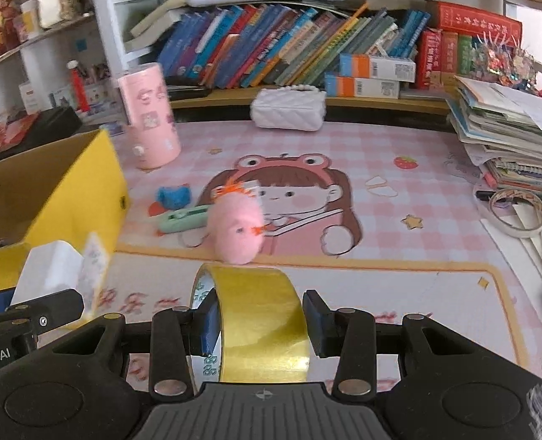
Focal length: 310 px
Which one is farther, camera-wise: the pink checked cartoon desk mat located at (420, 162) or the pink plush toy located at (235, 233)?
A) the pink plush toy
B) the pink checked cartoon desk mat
B
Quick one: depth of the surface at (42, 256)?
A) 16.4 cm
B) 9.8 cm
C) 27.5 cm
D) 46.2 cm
A
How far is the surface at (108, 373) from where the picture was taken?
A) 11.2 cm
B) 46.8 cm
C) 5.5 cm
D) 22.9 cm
C
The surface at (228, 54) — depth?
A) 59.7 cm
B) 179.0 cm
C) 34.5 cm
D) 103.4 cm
A
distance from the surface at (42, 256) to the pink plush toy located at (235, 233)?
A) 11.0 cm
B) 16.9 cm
B
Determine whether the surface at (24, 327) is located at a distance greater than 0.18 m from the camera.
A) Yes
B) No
B
